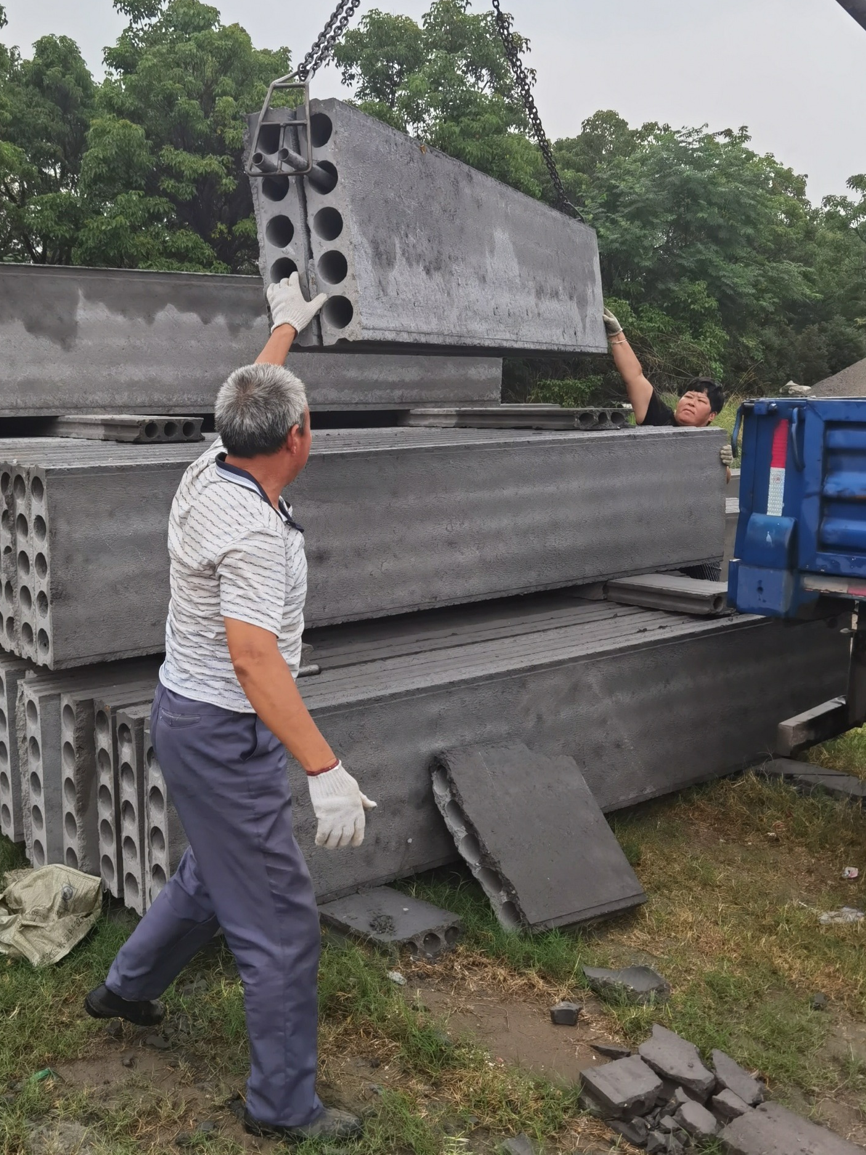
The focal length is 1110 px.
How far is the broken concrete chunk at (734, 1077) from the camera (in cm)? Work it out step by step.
Edge pixels: (710, 1056), (764, 1098)
Physical size ≈ 20.7 cm
Size in the image = sqrt((764 - 710)^2 + (1098 - 1056)^2) = 68 px
Distance = focal length * physical size / size in the image = 1110 * 20.7 / 68 = 337.9 cm
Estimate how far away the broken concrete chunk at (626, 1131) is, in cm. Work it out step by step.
Edge pixels: (605, 1120), (646, 1142)
Physical size ≈ 13.8 cm
Size in the image = sqrt((646 - 605)^2 + (1142 - 1120)^2) = 47 px
Distance = focal length * physical size / size in the image = 1110 * 13.8 / 47 = 325.9 cm
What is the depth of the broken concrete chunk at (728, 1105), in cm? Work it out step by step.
Edge pixels: (713, 1094), (741, 1116)
Physical size ≈ 10.3 cm
Size in the image = sqrt((741 - 713)^2 + (1116 - 1094)^2) = 36 px
Distance = focal length * physical size / size in the image = 1110 * 10.3 / 36 = 317.6 cm
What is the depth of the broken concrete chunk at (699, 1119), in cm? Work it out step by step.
Edge pixels: (679, 1107), (716, 1134)
Physical size ≈ 13.3 cm
Size in the image = sqrt((716 - 679)^2 + (1134 - 1107)^2) = 46 px
Distance = focal length * physical size / size in the image = 1110 * 13.3 / 46 = 320.9 cm
